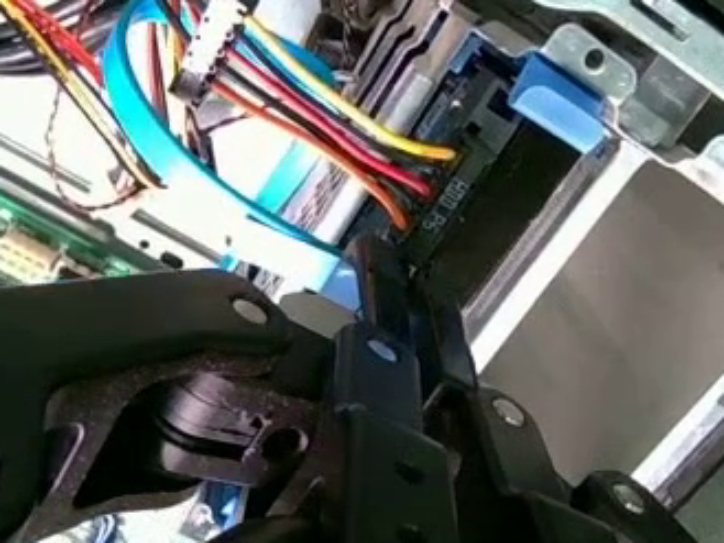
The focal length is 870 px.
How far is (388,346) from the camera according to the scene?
0.401 ft

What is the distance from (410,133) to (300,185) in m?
0.072

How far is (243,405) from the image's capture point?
0.108 metres

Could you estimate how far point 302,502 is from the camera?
98 millimetres

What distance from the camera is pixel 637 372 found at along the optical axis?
234mm

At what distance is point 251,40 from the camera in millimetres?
149

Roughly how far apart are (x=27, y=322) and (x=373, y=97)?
5.30 inches

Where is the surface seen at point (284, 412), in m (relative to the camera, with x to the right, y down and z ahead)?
(-0.010, 0.018, 0.111)

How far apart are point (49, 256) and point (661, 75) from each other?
0.720ft

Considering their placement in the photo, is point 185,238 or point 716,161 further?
point 185,238

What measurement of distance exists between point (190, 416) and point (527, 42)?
89 mm

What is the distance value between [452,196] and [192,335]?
69 mm

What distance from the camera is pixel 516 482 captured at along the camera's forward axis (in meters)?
0.110

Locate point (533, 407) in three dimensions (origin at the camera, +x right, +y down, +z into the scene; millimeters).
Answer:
(55, 44, 278)

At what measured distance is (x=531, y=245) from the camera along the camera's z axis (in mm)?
172

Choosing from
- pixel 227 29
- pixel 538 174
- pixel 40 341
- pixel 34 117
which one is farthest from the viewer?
pixel 34 117

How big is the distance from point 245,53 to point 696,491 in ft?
0.388

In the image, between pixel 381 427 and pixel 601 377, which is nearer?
pixel 381 427

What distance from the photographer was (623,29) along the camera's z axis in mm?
154

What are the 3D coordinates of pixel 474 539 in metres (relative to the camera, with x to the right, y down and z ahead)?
(0.014, 0.033, 0.106)

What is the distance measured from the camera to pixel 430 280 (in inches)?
6.69

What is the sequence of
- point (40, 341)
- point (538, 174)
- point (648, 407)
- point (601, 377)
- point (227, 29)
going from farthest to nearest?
point (601, 377)
point (648, 407)
point (538, 174)
point (227, 29)
point (40, 341)

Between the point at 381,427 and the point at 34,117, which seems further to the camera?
the point at 34,117
